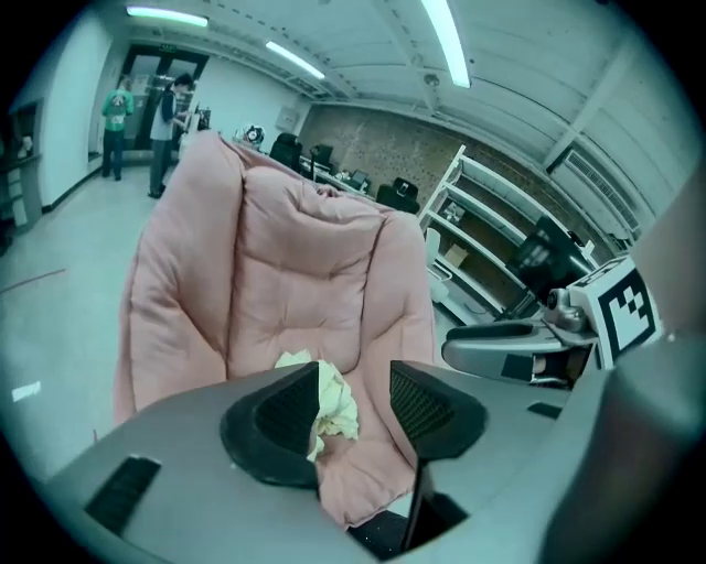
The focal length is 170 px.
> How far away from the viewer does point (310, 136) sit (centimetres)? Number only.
350
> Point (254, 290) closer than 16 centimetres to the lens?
no
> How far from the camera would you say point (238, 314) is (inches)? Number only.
12
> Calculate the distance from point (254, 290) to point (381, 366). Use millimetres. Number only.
366
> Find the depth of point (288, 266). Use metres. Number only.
0.37
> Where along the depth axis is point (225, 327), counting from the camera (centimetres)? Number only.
28
